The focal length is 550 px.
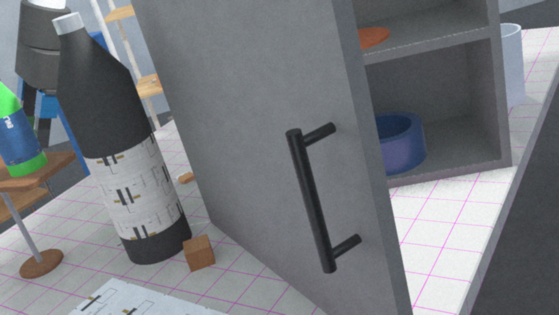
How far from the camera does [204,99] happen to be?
0.555m

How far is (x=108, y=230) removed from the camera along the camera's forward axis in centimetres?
81.1

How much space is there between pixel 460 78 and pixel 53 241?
0.652m

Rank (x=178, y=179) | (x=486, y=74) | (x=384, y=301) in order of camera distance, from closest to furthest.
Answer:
1. (x=384, y=301)
2. (x=486, y=74)
3. (x=178, y=179)

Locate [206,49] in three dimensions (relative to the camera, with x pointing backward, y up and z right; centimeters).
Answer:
(-49.6, 9.8, -6.6)

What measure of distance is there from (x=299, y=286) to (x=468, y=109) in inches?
16.59

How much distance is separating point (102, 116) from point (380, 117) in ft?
1.246

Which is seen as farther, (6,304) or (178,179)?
(178,179)

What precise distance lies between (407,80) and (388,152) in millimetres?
157

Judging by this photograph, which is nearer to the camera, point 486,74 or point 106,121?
point 106,121

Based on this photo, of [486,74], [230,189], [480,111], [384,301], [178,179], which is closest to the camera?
[384,301]

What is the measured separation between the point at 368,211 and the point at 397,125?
41.9cm

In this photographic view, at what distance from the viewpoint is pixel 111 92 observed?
61.1 cm

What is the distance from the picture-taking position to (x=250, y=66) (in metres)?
0.435

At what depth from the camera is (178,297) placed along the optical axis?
0.619 meters

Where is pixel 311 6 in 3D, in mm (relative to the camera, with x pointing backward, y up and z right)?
(-330, 91, 19)

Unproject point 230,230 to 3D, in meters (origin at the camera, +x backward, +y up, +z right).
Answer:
(-0.683, -0.091, -0.061)

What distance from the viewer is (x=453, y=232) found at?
0.597 metres

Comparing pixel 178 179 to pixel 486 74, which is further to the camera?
pixel 178 179

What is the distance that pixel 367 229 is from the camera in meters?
0.391

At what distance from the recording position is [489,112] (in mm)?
700

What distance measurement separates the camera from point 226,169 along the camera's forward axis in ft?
1.953

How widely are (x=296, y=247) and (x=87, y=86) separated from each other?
289 millimetres
